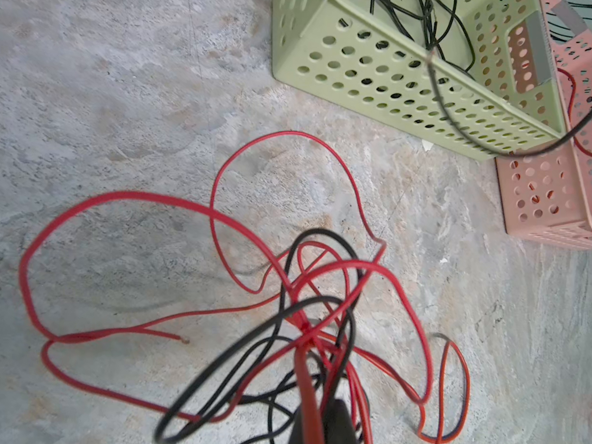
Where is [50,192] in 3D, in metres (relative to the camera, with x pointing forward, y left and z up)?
(0.166, 0.116, 0.013)

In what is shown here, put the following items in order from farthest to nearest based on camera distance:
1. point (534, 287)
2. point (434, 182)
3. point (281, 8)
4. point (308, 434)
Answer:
point (534, 287) > point (434, 182) > point (281, 8) > point (308, 434)

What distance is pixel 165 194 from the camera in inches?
7.50

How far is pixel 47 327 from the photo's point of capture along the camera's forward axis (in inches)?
6.05

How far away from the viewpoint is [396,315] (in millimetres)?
253

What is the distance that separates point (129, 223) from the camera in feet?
0.587

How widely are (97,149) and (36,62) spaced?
0.048 meters

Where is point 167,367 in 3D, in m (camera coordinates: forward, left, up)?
(0.172, 0.065, -0.070)

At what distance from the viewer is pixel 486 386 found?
288mm

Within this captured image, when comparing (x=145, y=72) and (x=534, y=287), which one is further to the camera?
(x=534, y=287)

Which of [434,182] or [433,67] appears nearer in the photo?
[433,67]

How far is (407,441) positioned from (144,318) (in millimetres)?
201

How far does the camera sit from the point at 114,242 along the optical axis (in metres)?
0.174

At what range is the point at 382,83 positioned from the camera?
0.233 meters

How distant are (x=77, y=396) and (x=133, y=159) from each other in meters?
0.111

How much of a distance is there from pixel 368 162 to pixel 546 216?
21.2cm

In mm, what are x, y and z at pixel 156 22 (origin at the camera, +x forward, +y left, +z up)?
(211, 85, 115)

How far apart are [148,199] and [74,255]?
4.2cm

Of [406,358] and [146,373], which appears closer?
[146,373]

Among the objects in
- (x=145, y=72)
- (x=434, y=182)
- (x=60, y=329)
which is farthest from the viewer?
(x=434, y=182)

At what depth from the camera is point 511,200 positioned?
356 mm

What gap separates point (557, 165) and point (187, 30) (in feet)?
1.182

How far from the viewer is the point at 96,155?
17.9 centimetres
